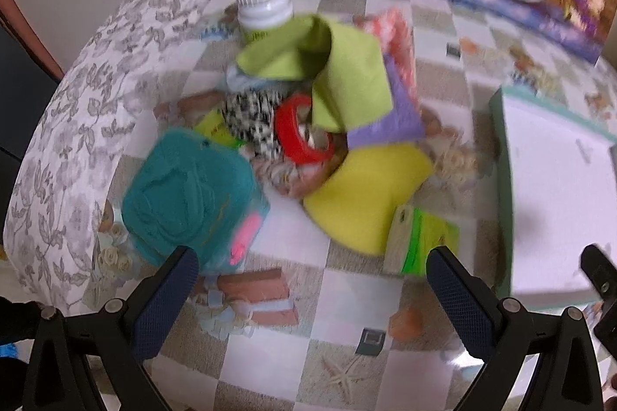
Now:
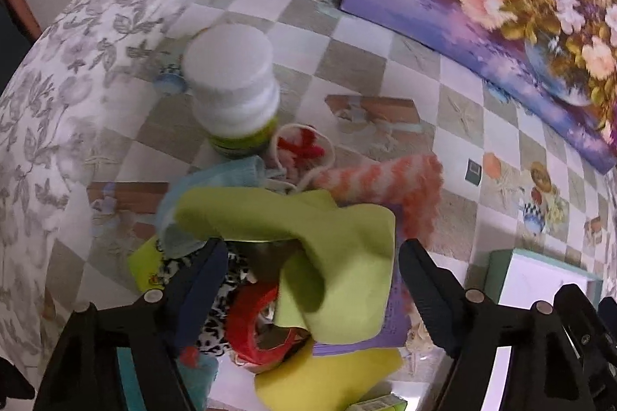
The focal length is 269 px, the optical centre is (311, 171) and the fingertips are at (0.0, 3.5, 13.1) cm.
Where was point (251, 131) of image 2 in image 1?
[279, 24]
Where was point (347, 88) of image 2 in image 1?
[341, 13]
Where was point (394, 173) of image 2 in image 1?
[374, 23]
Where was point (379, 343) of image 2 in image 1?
[401, 131]
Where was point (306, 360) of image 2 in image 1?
[346, 157]
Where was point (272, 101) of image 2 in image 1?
[289, 6]
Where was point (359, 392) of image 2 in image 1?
[404, 197]
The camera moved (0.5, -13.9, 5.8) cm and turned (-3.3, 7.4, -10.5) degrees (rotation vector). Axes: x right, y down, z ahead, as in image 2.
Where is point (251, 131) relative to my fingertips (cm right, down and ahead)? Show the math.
Same point in image 1: (279, 24)
Lens distortion: too large to triangulate
Depth by eye ≈ 16.1 cm
Right of the camera = (x - centre x) · depth / focal length = (251 - 311) · 16.1 / 269 = -3.6 cm
Down from the camera = (y - centre y) · depth / focal length = (131 - 171) · 16.1 / 269 = -2.4 cm
Offset = (right, down, depth) - fingertips = (-3.6, -2.4, 16.1) - (0.0, 3.5, 13.1) = (-3.6, -5.9, 3.0) cm
Between the fingers? no
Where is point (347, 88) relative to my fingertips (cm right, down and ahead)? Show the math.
Same point in image 1: (341, 13)
Lens distortion: too large to triangulate
Depth by eye ≈ 24.7 cm
Right of the camera ≈ 3.5 cm
Down from the camera ≈ -8.0 cm
Offset = (right, down, depth) - fingertips = (3.5, -8.0, 24.7) - (0.0, 3.5, 13.1) = (3.5, -11.5, 11.6) cm
Between the fingers? no
